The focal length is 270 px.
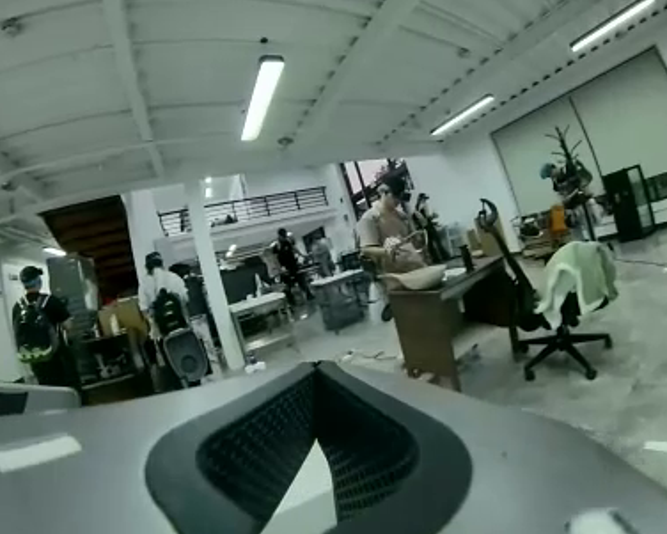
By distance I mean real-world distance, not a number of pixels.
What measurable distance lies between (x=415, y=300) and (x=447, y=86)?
10.101 ft

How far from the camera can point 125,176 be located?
2.673m

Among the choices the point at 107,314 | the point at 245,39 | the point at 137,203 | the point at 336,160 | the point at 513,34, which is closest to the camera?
the point at 245,39

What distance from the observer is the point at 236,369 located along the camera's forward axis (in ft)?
10.249

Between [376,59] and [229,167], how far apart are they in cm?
235.2

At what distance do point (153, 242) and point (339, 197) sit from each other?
3.595 m

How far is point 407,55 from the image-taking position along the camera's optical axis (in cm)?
218.1

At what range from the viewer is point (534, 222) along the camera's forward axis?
4011mm

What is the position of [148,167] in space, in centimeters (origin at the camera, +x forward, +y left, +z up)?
(281.1, 235.3, 120.7)

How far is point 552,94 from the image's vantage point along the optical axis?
2.995 meters

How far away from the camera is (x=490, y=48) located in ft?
7.284

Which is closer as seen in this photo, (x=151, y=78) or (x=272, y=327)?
(x=151, y=78)

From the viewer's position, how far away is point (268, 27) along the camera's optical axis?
1472 millimetres

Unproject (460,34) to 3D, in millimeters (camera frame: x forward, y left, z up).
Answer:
(1945, -1305, 2260)

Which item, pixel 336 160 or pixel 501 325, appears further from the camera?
pixel 336 160

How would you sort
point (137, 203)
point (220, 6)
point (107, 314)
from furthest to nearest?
point (137, 203) → point (107, 314) → point (220, 6)

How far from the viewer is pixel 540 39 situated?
6.048 feet

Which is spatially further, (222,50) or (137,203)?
(137,203)

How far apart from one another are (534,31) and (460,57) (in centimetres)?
91.0

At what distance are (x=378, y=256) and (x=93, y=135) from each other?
2.914 m

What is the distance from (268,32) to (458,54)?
2123 millimetres

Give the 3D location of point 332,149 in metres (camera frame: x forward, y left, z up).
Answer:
(4.050, 0.006, 1.881)

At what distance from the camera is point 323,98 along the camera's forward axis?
99.12 inches
